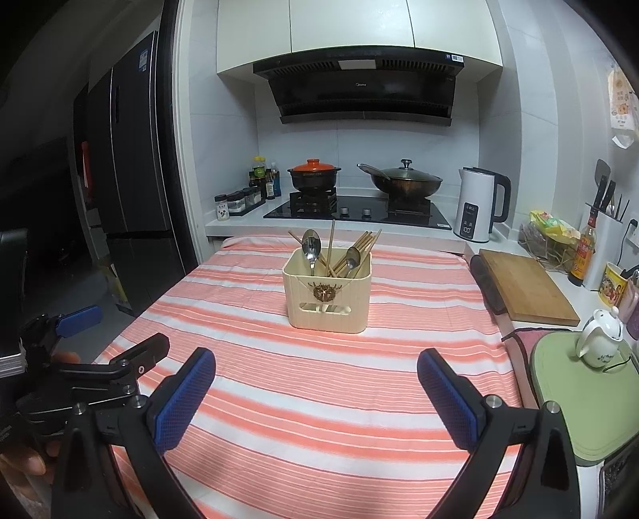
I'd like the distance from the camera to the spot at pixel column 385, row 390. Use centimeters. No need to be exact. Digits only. 35
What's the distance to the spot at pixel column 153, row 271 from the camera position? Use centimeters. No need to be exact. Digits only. 117
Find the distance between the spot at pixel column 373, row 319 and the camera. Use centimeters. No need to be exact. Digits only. 50
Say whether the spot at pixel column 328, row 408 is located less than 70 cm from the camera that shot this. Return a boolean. True
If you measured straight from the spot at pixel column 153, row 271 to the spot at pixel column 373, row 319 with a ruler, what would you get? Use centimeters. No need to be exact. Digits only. 124
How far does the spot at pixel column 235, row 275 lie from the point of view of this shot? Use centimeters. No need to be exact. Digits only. 69
